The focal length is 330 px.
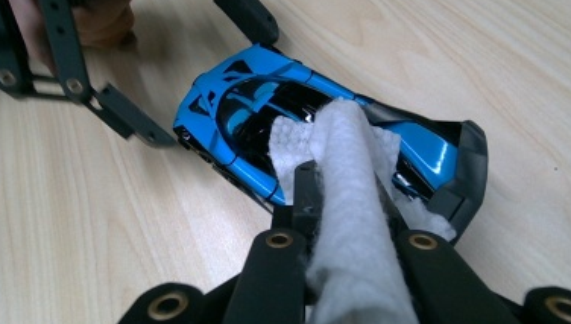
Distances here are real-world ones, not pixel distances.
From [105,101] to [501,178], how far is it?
175 millimetres

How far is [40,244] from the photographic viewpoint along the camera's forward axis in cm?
18.0

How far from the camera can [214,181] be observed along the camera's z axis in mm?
171

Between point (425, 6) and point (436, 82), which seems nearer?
point (436, 82)

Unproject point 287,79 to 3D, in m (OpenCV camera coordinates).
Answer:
(0.001, -0.039, 0.159)

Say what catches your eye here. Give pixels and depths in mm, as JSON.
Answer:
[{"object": "white wipe", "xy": [350, 178], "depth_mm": 77}]

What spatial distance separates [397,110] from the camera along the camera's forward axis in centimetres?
11.3

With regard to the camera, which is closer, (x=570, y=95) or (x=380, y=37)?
(x=570, y=95)

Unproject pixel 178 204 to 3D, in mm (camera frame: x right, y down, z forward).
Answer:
(-54, 22, 170)

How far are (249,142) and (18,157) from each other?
6.71 inches

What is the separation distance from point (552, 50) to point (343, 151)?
0.483ft

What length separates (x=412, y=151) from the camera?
0.327ft

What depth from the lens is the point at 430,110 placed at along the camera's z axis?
0.158 m

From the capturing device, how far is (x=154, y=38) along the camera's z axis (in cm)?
24.2

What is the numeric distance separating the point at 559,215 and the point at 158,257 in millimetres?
172

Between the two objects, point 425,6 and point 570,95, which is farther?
point 425,6

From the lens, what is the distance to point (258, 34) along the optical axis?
192mm

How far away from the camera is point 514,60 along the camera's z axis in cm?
16.0
